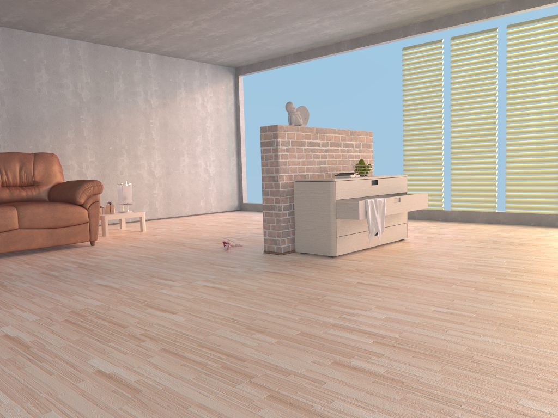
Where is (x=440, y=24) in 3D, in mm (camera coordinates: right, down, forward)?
(1942, -2225, 5829)

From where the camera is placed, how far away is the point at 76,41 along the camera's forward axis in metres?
6.32

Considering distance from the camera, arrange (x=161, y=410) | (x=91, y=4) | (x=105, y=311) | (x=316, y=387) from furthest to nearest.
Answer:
(x=91, y=4)
(x=105, y=311)
(x=316, y=387)
(x=161, y=410)

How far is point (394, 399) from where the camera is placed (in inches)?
56.8

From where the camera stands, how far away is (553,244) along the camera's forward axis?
4087mm

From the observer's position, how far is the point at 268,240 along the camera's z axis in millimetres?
4037

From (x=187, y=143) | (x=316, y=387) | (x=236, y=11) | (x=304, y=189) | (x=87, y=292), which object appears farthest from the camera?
(x=187, y=143)

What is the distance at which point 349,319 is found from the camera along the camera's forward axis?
7.27ft

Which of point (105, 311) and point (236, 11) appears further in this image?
point (236, 11)

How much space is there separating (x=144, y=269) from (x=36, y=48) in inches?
157

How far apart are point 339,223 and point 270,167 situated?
0.74 m

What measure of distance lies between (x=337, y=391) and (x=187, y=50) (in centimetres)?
640

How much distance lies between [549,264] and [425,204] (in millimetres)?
1245

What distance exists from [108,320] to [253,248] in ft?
6.95

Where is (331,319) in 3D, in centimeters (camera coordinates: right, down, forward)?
(24, 51, 223)

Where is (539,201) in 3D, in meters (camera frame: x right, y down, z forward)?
(2.84, -0.08, 5.27)

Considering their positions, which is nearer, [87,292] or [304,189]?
[87,292]

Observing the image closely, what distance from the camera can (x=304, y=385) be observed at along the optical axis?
5.11 feet

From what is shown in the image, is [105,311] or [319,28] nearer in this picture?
[105,311]

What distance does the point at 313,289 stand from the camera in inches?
110

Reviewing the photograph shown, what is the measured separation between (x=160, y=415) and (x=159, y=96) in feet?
21.2

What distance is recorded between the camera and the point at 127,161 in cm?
691

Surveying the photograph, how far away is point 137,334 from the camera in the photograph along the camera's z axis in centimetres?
209
